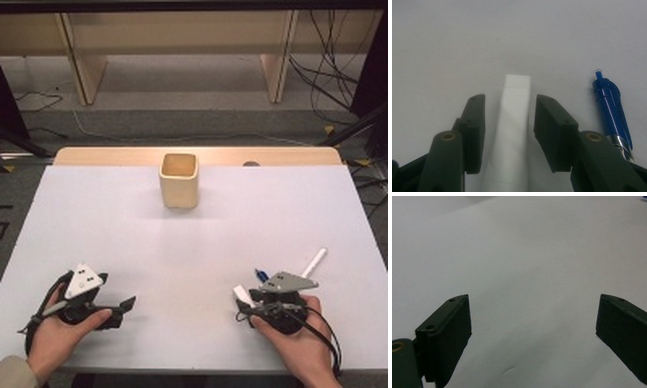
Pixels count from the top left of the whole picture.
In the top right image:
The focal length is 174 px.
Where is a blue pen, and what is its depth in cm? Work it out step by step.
Location: (611, 108)
Edges: (601, 118), (623, 112)
Apparent size = √((623 - 601)² + (118 - 112)²) = 23 px
True size ≈ 1.5 cm
Distance from the camera = focal length · true size / apparent size = 174 · 1.5 / 23 = 11.3 cm
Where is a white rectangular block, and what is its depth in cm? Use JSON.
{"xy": [513, 120], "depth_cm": 9.0}
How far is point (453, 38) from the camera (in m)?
0.186
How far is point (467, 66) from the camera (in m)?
0.163
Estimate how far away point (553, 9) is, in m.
0.194
